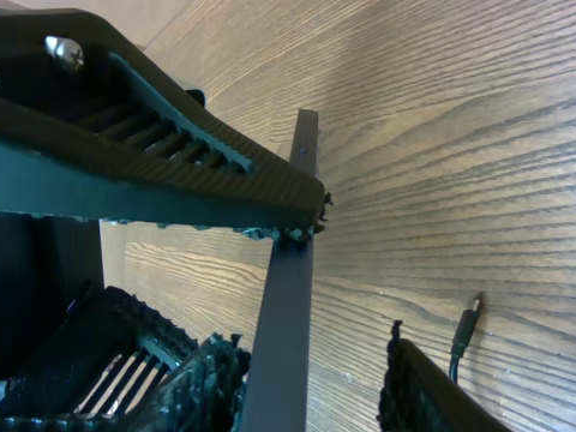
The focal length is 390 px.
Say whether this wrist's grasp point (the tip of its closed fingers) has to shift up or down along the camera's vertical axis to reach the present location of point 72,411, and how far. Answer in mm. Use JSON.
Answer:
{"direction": "down", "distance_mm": 23}

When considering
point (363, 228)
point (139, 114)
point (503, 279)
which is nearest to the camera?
point (139, 114)

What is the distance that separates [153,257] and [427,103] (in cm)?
55.0

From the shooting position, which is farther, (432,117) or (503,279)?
(432,117)

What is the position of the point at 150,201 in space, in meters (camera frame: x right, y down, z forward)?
(-0.022, -0.002, 0.065)

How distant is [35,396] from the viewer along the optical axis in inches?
4.65

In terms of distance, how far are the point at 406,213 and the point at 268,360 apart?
8.37 inches

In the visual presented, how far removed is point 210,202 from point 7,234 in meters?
0.074

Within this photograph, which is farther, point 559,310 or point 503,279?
point 503,279

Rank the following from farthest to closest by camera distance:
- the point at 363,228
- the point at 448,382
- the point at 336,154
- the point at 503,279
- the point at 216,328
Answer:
the point at 216,328 > the point at 336,154 > the point at 363,228 > the point at 503,279 > the point at 448,382

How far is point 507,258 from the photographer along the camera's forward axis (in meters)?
0.202

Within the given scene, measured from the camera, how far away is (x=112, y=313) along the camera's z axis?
5.80 inches

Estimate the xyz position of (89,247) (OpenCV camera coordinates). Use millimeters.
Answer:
(-69, 11, 140)

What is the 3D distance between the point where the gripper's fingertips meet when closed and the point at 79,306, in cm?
9.4

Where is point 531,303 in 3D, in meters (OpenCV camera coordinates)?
(0.125, 0.045, 0.191)

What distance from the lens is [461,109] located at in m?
0.228

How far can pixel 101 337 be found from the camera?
5.44 inches

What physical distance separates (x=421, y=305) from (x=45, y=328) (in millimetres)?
200

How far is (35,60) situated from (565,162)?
21.2cm

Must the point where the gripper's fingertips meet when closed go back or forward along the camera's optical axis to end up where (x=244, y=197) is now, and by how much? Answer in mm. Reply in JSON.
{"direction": "back", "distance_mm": 25}

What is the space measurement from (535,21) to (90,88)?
0.713ft

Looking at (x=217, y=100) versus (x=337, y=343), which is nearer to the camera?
(x=337, y=343)

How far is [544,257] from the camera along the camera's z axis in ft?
0.614

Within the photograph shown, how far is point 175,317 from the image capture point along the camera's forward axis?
0.576 metres

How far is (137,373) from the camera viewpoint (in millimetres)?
140

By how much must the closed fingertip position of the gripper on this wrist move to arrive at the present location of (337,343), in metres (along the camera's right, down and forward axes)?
(0.033, 0.066, 0.210)

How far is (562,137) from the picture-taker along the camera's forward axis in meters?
0.183
